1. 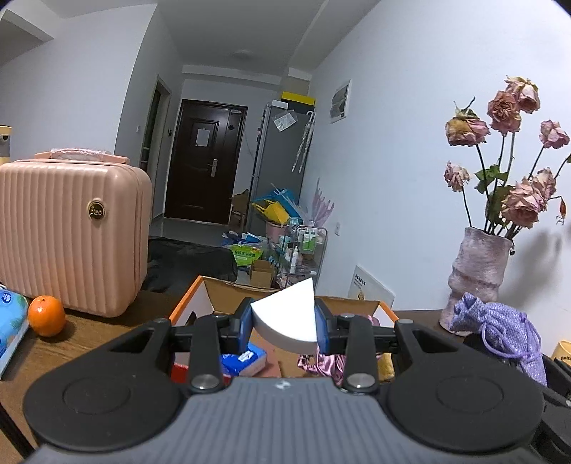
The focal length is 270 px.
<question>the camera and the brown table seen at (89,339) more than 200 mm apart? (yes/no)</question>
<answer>Yes</answer>
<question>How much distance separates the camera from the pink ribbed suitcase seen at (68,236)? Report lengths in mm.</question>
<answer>287 mm</answer>
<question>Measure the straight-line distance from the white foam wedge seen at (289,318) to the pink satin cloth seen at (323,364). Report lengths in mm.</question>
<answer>165 mm</answer>
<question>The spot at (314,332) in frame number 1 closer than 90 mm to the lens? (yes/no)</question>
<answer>No</answer>
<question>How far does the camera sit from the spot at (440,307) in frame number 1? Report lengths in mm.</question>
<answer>824 mm</answer>
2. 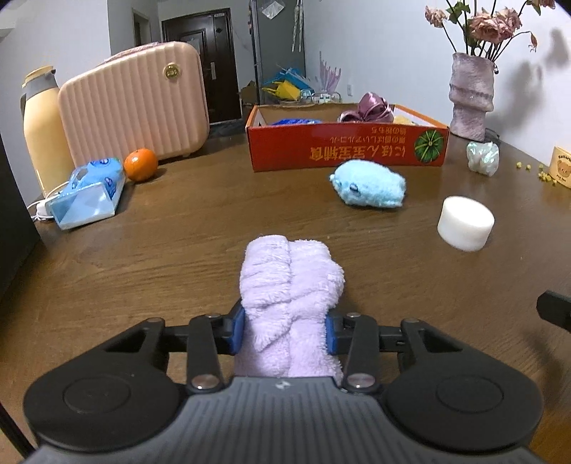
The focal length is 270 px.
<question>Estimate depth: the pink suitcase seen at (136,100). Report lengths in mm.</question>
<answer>387 mm</answer>
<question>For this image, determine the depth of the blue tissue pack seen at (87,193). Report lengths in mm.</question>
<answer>291 mm</answer>
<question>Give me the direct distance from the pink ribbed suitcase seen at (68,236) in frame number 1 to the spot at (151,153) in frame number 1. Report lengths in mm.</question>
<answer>3756 mm</answer>
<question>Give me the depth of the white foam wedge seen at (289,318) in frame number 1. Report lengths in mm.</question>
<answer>126 mm</answer>
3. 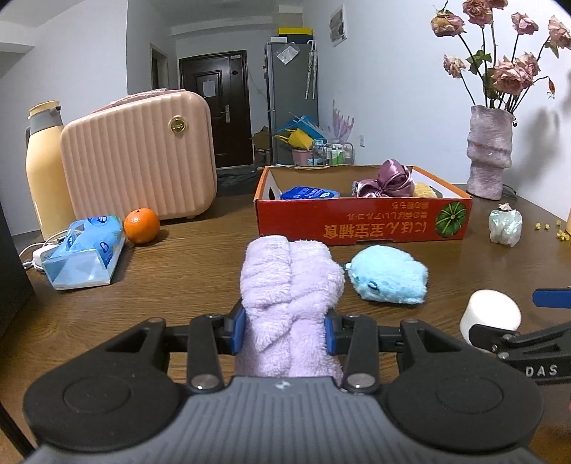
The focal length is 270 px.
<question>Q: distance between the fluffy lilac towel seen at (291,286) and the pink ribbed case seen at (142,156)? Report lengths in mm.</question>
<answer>398 mm</answer>
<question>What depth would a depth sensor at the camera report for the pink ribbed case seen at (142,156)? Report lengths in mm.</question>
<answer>400 mm</answer>
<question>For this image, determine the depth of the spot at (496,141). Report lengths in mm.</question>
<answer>463 mm</answer>
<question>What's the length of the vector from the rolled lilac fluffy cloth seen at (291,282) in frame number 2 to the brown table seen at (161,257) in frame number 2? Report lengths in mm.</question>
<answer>166 mm</answer>
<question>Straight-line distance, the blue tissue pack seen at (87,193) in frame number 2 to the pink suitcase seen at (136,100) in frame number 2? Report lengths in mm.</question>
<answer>213 mm</answer>
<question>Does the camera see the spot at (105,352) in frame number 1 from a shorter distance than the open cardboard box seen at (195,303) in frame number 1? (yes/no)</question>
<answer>Yes</answer>
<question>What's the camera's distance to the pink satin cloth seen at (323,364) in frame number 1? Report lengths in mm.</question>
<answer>256 mm</answer>
